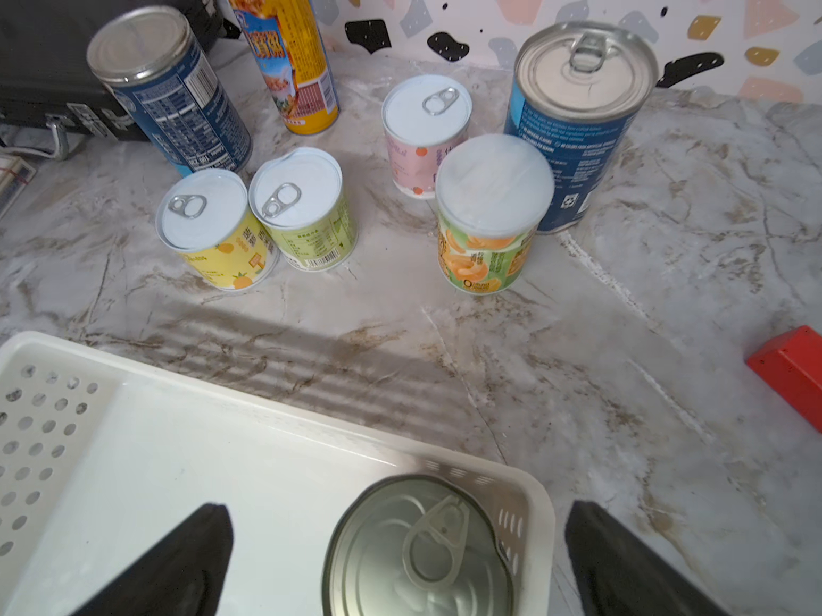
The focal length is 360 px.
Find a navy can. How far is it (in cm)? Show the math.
Pixel: (584, 65)
Edges: (511, 93), (615, 148)
Size in pixels = √((615 − 511)² + (148 − 93)²) = 118 px
Real size ≈ 7.4 cm
Depth = focal length × real size / size in pixels = 360 × 7.4 / 118 = 22.6 cm
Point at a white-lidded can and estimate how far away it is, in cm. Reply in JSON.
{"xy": [428, 107], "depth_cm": 30.2}
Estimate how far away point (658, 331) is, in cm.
27.1
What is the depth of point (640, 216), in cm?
30.9
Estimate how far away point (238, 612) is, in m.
0.231
